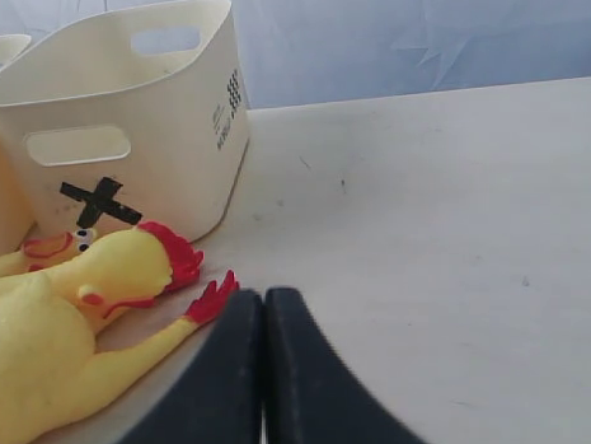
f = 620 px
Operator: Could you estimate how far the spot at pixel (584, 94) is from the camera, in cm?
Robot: 59.4 centimetres
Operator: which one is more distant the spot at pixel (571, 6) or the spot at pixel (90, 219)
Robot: the spot at pixel (571, 6)
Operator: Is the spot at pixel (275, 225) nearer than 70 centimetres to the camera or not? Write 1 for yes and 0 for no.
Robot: 1
